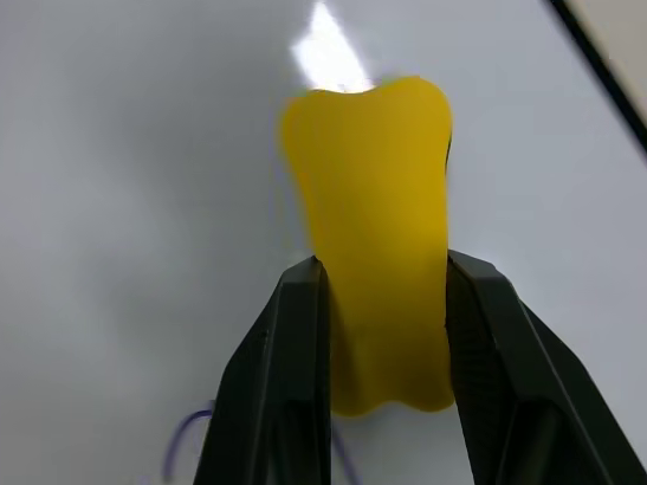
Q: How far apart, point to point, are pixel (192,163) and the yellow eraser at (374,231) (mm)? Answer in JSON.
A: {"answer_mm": 53}
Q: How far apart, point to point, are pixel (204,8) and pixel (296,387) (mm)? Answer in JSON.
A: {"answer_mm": 96}
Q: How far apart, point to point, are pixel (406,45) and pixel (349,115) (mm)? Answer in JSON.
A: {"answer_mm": 37}
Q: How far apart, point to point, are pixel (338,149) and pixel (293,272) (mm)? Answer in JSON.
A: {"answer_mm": 25}
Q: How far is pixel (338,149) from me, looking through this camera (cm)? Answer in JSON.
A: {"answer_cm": 8.8}
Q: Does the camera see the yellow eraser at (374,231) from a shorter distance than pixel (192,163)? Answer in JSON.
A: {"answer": true}
